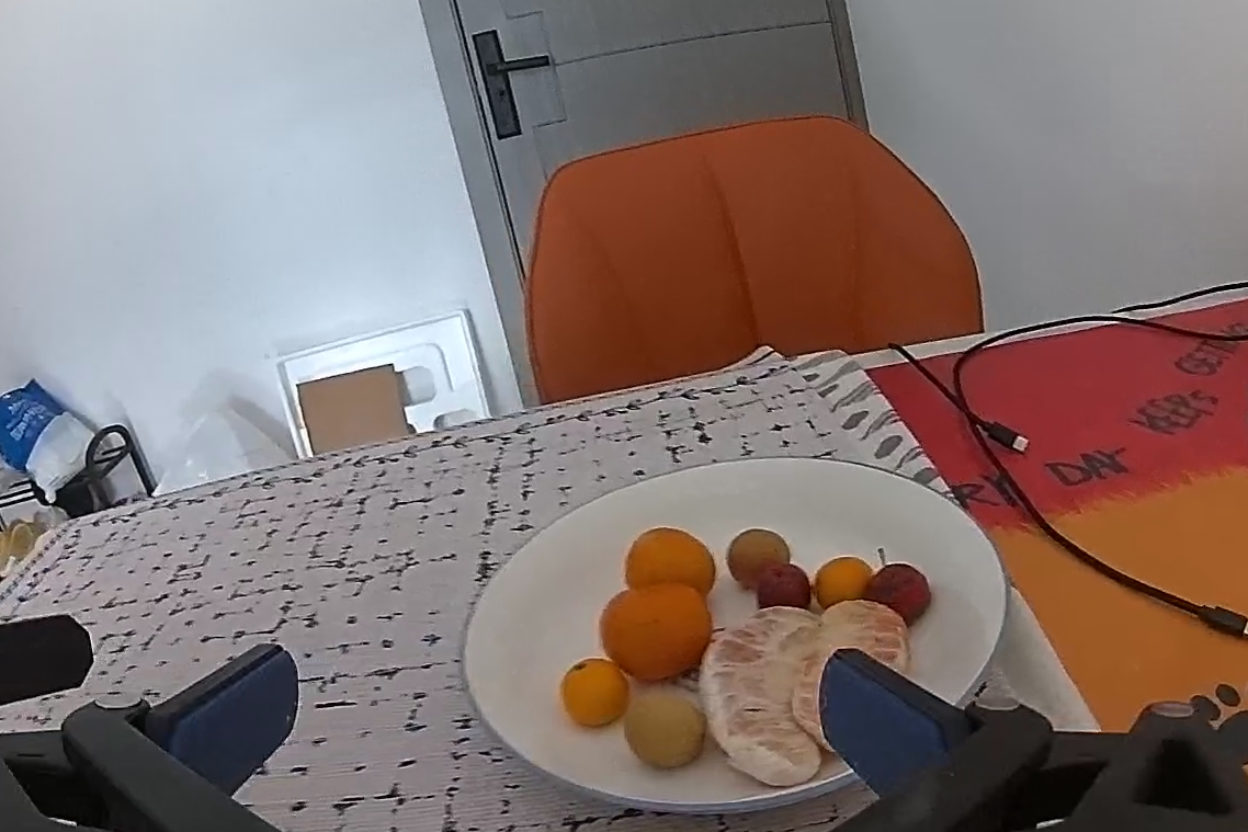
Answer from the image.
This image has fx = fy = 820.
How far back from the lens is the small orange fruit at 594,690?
Close to 29 centimetres.
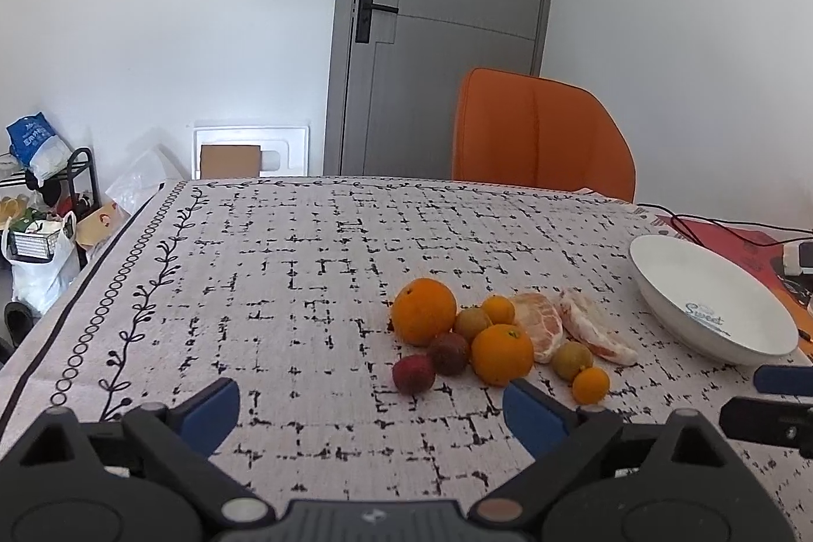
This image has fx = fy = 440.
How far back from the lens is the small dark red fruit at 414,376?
Close to 23 centimetres.
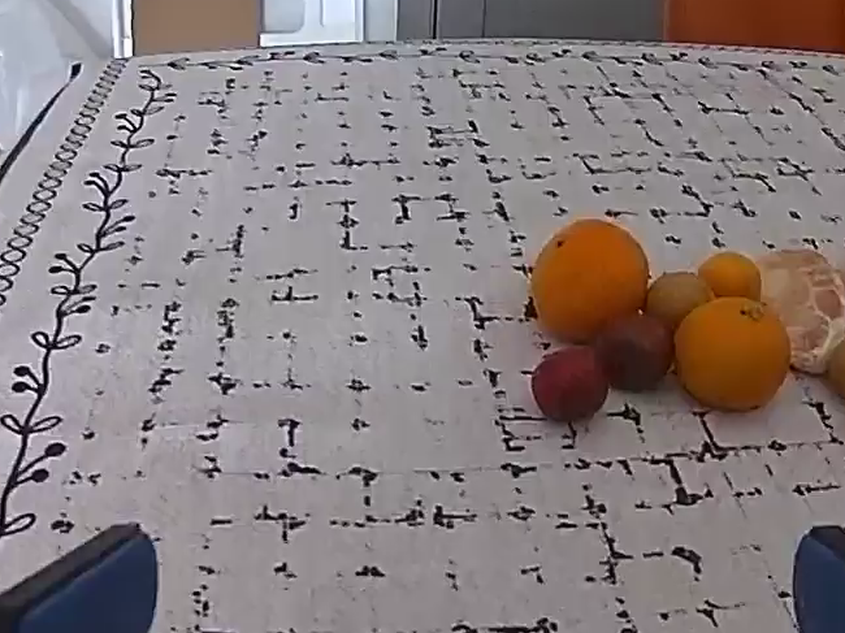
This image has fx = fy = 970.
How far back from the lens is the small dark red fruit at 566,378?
Close to 30 centimetres.
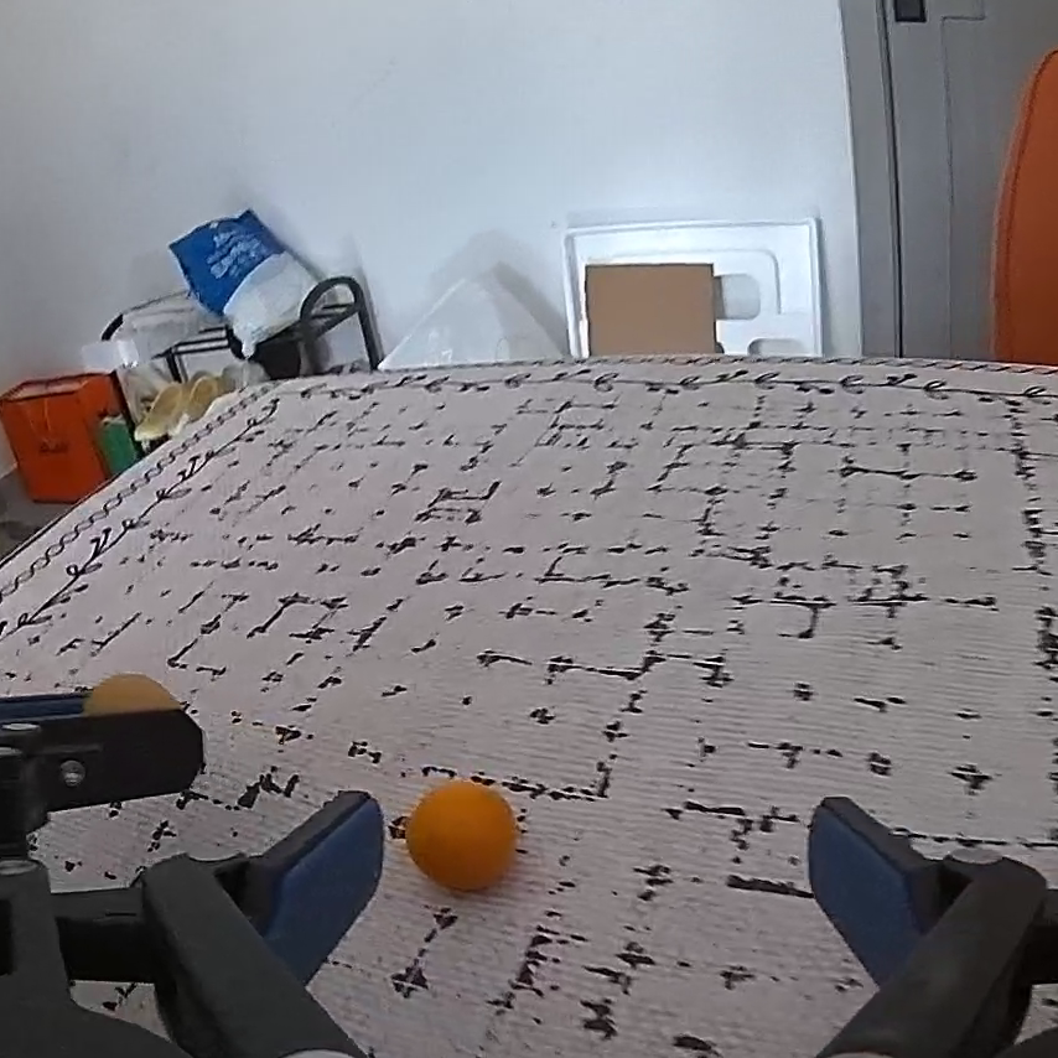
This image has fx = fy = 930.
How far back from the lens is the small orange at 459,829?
Close to 19 centimetres.
